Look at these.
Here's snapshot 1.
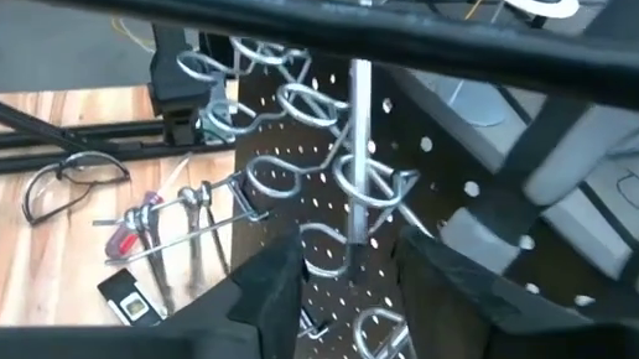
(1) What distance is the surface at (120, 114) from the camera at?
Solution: about 70 centimeters
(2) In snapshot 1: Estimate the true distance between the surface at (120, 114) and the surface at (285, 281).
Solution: about 72 centimeters
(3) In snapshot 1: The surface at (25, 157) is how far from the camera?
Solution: about 59 centimeters
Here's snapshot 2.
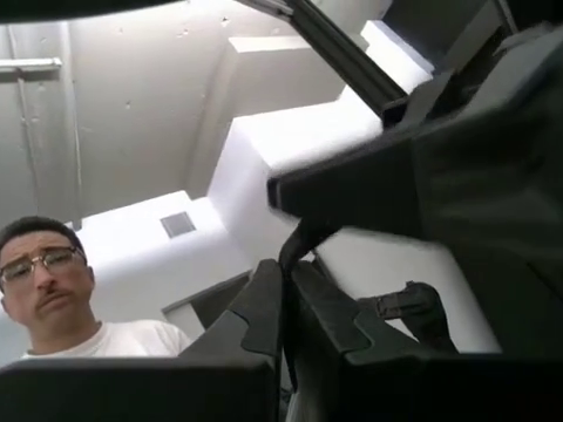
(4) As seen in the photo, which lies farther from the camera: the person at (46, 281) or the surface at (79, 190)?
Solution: the surface at (79, 190)
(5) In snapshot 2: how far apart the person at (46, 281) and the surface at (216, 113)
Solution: about 243 centimeters
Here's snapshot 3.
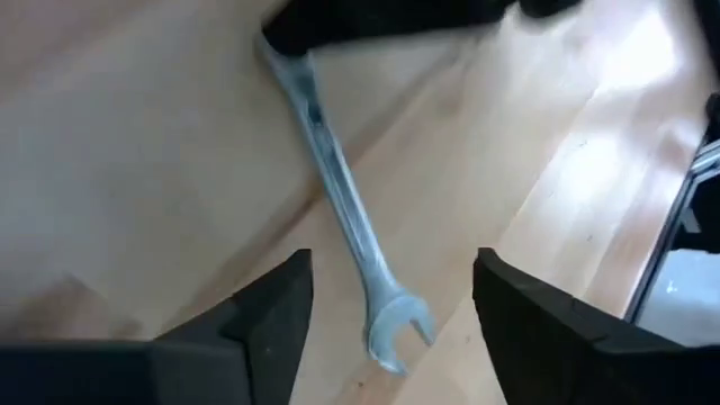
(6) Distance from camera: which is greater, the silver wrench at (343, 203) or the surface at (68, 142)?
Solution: the silver wrench at (343, 203)
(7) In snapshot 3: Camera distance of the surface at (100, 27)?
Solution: about 11 centimeters
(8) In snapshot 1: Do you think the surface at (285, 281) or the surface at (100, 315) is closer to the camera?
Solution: the surface at (285, 281)
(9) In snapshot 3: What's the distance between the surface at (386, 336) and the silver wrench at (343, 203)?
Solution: about 6 centimeters
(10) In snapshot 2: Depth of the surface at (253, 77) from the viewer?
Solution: about 277 centimeters
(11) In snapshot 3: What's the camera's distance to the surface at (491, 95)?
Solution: about 20 centimeters
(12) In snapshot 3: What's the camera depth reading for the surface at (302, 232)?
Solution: about 14 centimeters
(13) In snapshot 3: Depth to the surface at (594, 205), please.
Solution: about 25 centimeters
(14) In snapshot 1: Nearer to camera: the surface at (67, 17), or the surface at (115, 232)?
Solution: the surface at (115, 232)
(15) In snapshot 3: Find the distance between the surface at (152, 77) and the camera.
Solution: about 12 centimeters
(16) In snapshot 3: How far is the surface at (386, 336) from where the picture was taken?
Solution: about 16 centimeters
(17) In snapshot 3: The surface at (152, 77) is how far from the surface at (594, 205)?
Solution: about 26 centimeters
